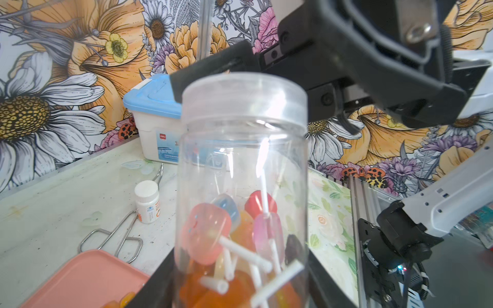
Query: If someone slid the pink tray at (95,279) over to the small white bottle, would it travel up or down in the frame?
Result: up
Query: which way should the small white bottle move sideways to be horizontally centered in the image? one word please.
Result: right
